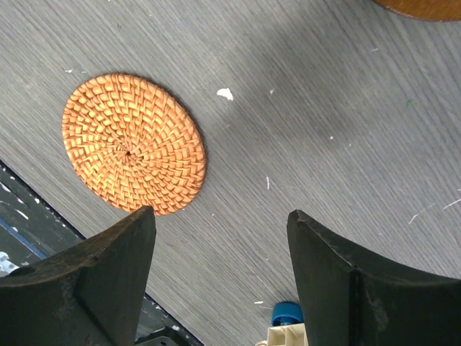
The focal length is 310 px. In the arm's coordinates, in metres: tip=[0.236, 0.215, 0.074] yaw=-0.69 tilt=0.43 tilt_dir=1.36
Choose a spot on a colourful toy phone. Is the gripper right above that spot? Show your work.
Colourful toy phone: pixel (285, 328)
Spot straight below the gripper: (242, 158)
Offset right in the picture ~ 0.042 m
Offset up in the picture ~ -0.140 m
Picture right, in the arm's axes = (cos(yaw), sin(yaw)) = (cos(-0.69), sin(-0.69)) = (0.771, -0.637)
Picture up, in the arm's axes = (-sin(yaw), cos(yaw)) = (0.637, 0.771)
Move = offset right * picture right + offset up * picture up = 0.042 * (0.771, -0.637) + (-0.140) * (0.637, 0.771) = (-0.057, -0.135) m
New position = tip + move = (0.236, 0.215) + (-0.057, -0.135) = (0.179, 0.080) m
Distance to move = sqrt((-0.057)**2 + (-0.135)**2) = 0.147 m
Lined up (within 0.02 m)? 0.147 >= 0.02, so no
